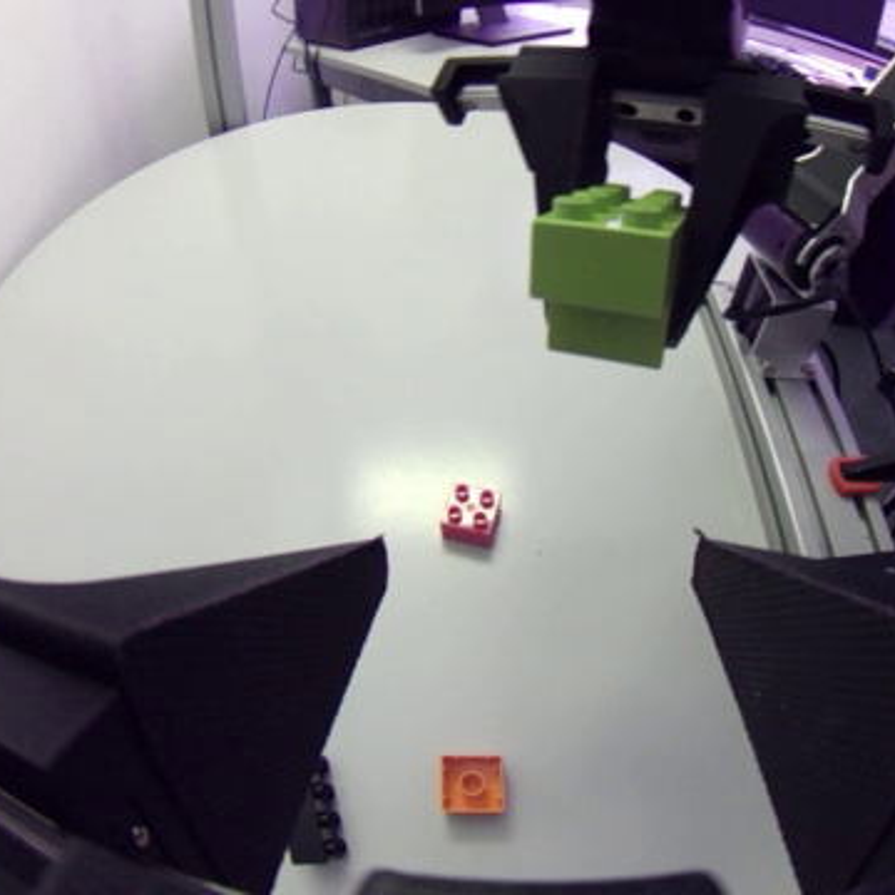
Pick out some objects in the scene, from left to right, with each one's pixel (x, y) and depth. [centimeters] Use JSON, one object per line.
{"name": "orange toy brick", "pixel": [468, 784], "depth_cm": 23.7}
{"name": "orange toy brick", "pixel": [471, 515], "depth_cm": 33.7}
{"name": "computer monitor", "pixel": [491, 23], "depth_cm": 122.6}

